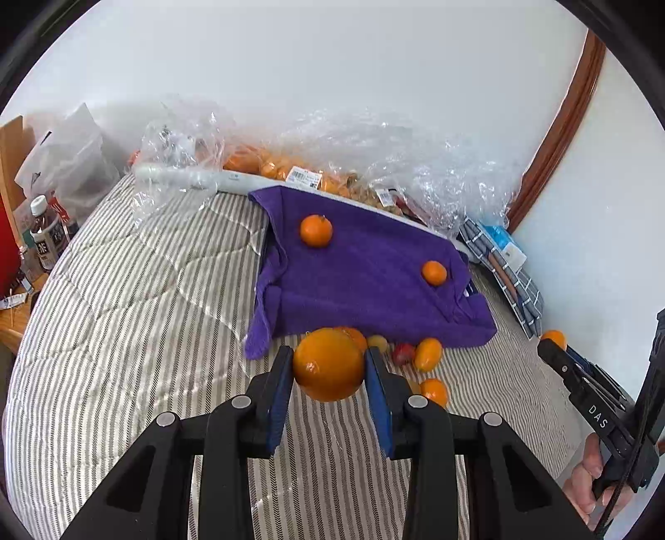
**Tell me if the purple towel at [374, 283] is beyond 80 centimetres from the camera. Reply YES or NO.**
NO

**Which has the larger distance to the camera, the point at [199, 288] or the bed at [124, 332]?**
My answer is the point at [199, 288].

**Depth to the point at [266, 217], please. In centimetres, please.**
Roughly 34.9 centimetres from the viewpoint.

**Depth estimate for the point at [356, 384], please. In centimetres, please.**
10.8 centimetres.

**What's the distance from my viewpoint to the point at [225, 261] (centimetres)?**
About 27.0 centimetres.

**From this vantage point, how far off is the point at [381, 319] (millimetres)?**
Around 248 millimetres.

